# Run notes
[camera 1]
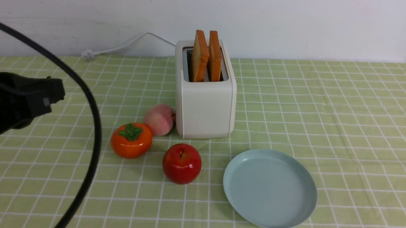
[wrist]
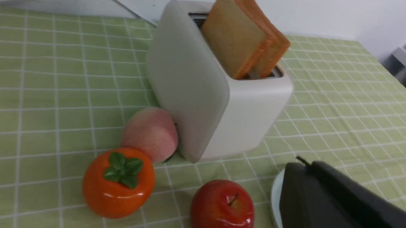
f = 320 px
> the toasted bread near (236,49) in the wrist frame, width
2.7 in
